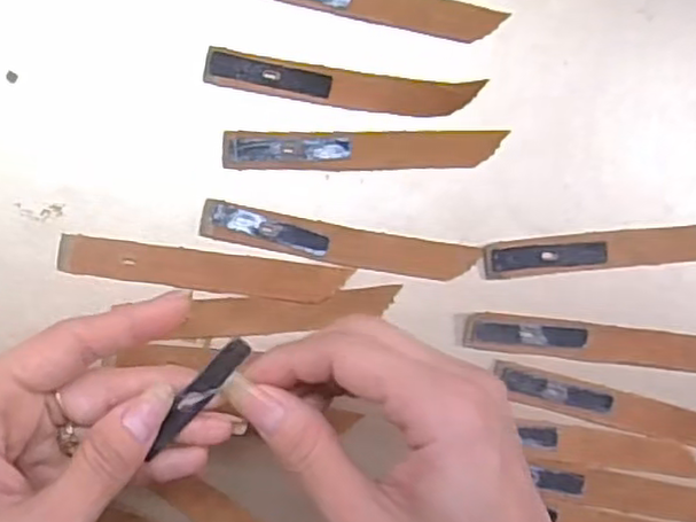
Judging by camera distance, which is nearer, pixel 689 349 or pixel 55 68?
pixel 55 68

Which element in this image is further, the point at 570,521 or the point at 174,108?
the point at 570,521

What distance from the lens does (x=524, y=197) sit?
0.356m

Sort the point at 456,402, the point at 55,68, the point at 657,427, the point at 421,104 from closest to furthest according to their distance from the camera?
the point at 456,402, the point at 55,68, the point at 421,104, the point at 657,427

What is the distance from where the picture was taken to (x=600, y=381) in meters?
0.367

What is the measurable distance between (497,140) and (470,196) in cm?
2.8

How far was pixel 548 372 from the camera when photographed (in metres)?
0.361

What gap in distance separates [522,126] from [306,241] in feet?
0.361

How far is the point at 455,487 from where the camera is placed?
23.2 cm

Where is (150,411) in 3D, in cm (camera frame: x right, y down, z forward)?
(-6.6, 4.9, 24.2)

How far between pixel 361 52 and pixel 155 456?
7.51 inches

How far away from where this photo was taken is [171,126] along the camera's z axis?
31.8cm

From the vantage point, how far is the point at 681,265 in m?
0.376

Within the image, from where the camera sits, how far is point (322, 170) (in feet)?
1.099

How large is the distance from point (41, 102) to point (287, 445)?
0.179 m

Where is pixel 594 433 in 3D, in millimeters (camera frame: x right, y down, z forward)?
(107, 77, 367)

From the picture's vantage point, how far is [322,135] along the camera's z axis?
1.090 ft

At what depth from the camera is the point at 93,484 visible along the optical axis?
0.225m

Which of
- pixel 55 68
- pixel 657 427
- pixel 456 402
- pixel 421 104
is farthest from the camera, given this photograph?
pixel 657 427

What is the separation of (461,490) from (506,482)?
0.052ft

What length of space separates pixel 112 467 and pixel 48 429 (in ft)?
0.095

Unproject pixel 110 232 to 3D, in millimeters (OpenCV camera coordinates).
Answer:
(-104, -13, 314)
